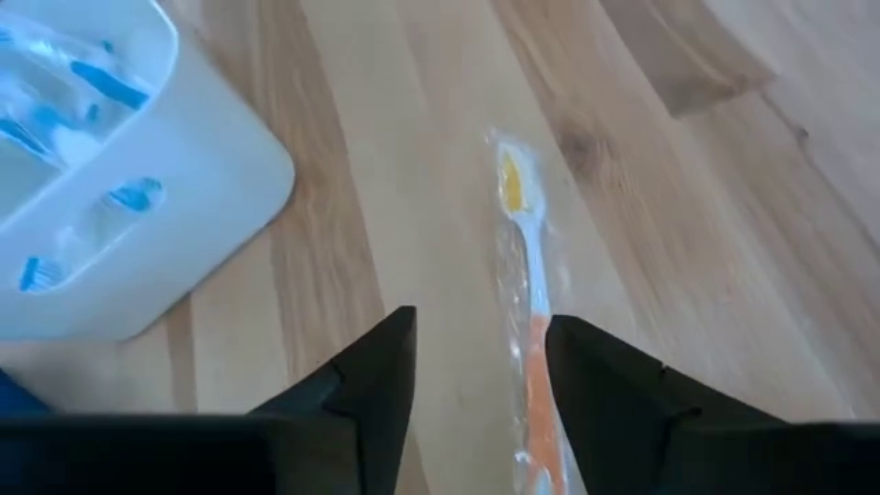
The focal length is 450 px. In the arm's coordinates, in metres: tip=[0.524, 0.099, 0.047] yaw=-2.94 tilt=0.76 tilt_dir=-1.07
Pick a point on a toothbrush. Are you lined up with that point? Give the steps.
Toothbrush: pixel (524, 204)
Where the gripper would land if lowered straight down: (512, 354)
Error right in the picture ≈ 0.008 m
Error up in the picture ≈ 0.059 m
Picture right, in the arm's axes = (cos(yaw), sin(yaw)) = (cos(-2.94), sin(-2.94)) = (-0.980, -0.200)
Picture up, in the arm's axes = (-sin(yaw), cos(yaw)) = (0.200, -0.980)
Move = error right * picture right + error up * picture up = 0.008 * (-0.980, -0.200) + 0.059 * (0.200, -0.980) = (0.004, -0.059) m
Target = tip + move = (0.524, 0.099) + (0.004, -0.059) = (0.528, 0.040) m
Length of the move = sqrt(0.004^2 + (-0.059)^2) = 0.059 m
Lined up (within 0.02 m)? 0.059 >= 0.02, so no
